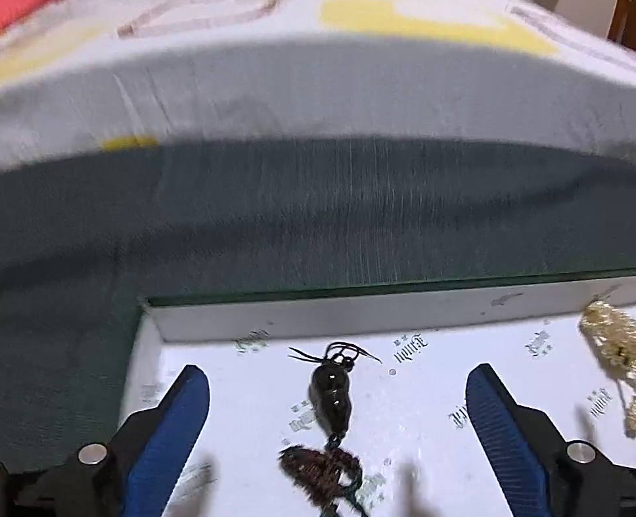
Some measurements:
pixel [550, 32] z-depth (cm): 42.8
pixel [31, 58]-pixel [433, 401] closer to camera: pixel [433, 401]
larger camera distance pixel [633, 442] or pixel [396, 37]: pixel [396, 37]
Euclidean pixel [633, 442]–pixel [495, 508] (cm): 8.9
